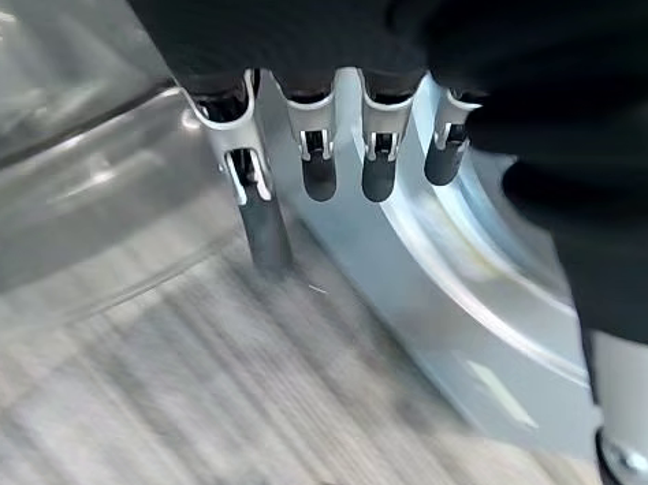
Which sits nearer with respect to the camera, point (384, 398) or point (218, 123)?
point (218, 123)

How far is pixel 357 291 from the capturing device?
55.7cm

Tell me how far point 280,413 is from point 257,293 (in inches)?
5.72

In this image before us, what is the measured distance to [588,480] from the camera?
555 millimetres

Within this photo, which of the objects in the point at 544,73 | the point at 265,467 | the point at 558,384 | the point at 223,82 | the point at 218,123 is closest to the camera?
the point at 544,73

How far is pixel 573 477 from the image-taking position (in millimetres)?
551

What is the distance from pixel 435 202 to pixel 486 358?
6.92 inches

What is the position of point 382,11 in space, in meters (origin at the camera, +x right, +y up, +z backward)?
(0.009, 0.034, -0.066)

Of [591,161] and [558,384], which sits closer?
[591,161]

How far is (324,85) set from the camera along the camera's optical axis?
13.1 cm

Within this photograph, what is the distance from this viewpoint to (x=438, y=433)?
0.531m

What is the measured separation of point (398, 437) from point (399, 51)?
528 mm

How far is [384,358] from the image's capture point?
1.781 ft

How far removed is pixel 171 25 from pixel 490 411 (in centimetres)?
51.9

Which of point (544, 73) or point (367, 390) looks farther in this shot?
point (367, 390)

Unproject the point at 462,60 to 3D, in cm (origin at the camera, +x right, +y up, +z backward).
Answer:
(2.0, 2.6, -6.1)

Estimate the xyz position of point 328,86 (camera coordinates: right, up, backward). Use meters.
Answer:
(0.002, 0.050, -0.142)

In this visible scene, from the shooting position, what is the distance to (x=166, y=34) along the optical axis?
7.8 centimetres

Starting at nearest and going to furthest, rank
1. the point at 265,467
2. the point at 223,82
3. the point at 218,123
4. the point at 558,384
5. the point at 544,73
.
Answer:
the point at 544,73 → the point at 223,82 → the point at 218,123 → the point at 558,384 → the point at 265,467

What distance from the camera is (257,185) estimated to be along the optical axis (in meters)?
0.140

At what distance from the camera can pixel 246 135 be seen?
0.415 ft

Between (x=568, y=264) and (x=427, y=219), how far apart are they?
0.305 m

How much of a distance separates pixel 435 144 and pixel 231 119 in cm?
6.8
